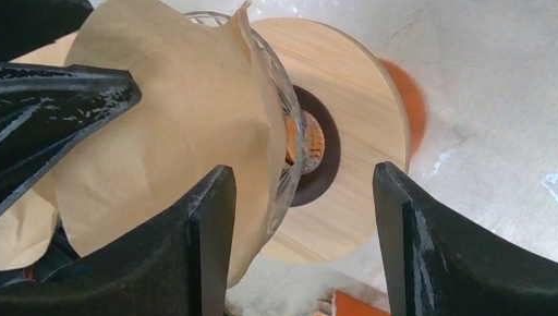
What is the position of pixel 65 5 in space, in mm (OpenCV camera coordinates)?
(-87, -63, 196)

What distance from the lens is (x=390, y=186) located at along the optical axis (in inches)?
5.04

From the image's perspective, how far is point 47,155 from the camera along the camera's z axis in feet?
0.56

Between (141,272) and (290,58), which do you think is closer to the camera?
(141,272)

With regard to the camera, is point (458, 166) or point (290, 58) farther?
point (458, 166)

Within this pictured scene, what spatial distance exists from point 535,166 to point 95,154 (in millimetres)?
270

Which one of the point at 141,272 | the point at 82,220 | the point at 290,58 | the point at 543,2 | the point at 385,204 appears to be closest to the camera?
the point at 141,272

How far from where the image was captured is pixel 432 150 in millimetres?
334

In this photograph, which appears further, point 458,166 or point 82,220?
point 458,166

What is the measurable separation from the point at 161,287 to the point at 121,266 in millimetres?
12

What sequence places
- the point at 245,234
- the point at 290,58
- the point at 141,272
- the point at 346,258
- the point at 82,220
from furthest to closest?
the point at 346,258
the point at 290,58
the point at 82,220
the point at 245,234
the point at 141,272

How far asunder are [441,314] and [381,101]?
0.14 meters

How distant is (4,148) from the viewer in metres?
0.16

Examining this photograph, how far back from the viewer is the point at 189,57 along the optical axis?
16.5 cm

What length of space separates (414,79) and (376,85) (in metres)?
0.14

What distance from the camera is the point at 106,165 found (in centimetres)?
18.6

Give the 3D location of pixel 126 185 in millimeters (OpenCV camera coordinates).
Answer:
(-58, 11, 185)

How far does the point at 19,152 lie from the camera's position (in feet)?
0.54

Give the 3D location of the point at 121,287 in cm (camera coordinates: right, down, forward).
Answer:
(-2.3, 1.9, 7.1)

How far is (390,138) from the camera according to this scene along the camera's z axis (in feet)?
0.68

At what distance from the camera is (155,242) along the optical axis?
3.88 inches

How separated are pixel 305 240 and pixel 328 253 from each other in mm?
13
